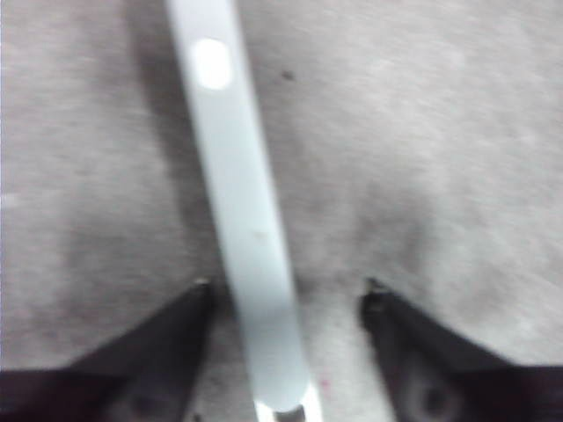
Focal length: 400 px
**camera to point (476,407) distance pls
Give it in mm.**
69

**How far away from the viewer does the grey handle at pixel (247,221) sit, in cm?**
11.1

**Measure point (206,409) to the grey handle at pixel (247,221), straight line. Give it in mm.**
67

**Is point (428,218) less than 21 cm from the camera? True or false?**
true

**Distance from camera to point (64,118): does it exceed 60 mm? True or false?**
true

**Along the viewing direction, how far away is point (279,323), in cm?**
11.3

